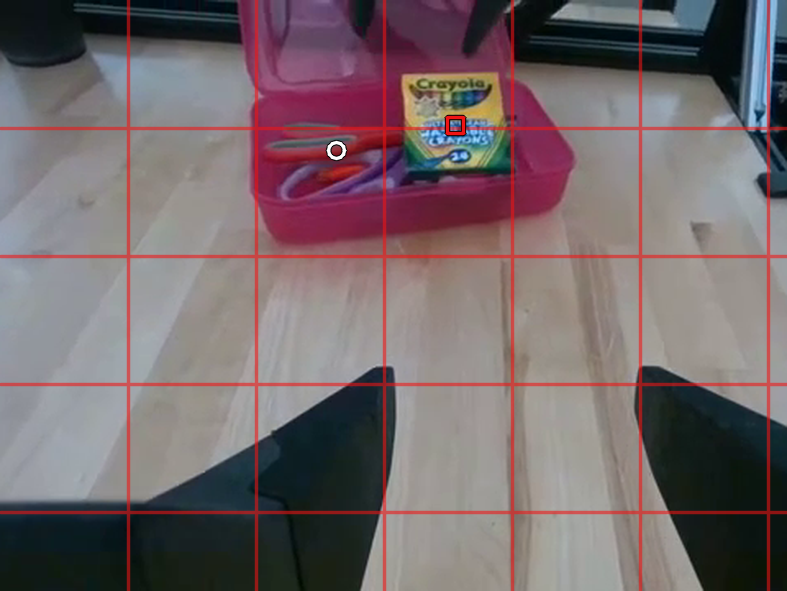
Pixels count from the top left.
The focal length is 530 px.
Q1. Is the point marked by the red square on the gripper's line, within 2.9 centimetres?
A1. nope

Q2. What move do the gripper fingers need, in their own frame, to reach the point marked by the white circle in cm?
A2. 10.4 left, 2.8 up, 28.2 forward

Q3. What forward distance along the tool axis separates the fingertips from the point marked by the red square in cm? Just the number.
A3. 28.8

